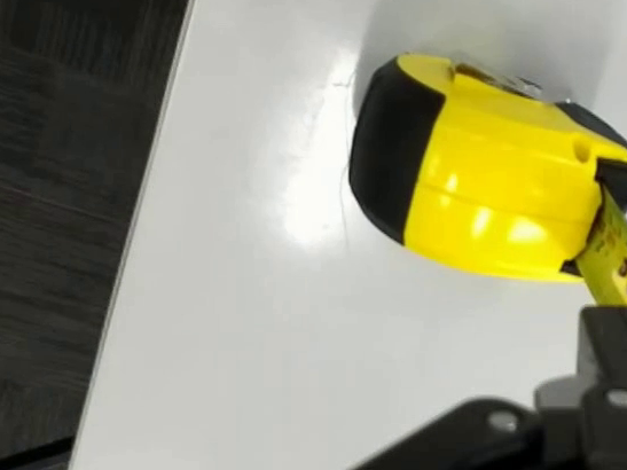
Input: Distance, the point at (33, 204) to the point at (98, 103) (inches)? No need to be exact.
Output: Approximately 9 in.
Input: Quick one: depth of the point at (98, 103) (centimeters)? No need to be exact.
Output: Approximately 142 cm.
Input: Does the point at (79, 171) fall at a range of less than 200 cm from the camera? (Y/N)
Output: Y.
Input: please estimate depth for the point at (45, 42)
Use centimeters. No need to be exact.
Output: Approximately 139 cm.
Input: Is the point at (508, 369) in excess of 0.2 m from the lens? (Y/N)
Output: Y.
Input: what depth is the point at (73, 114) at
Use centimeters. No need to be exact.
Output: Approximately 144 cm.
